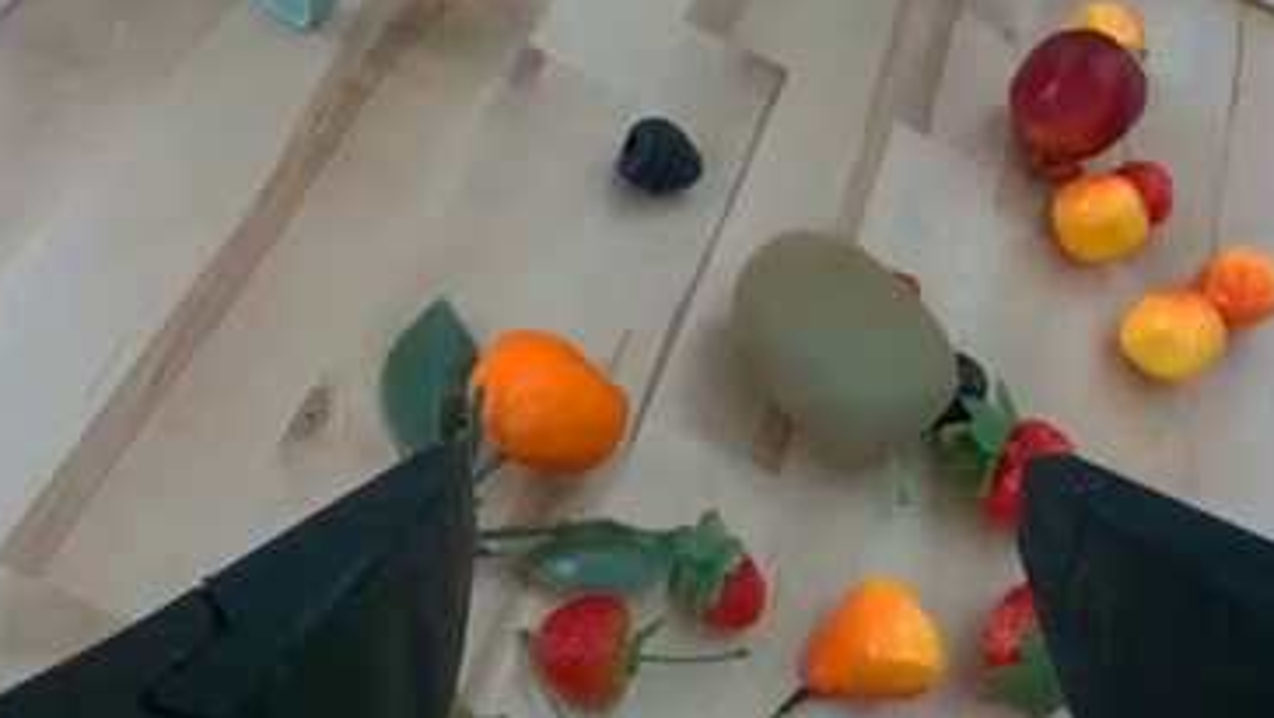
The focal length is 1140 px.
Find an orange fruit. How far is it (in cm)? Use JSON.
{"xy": [551, 394], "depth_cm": 28.7}
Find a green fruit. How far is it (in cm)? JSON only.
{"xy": [838, 337], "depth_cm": 32.0}
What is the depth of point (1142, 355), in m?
0.379
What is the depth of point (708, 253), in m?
0.368
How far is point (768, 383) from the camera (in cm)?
33.0
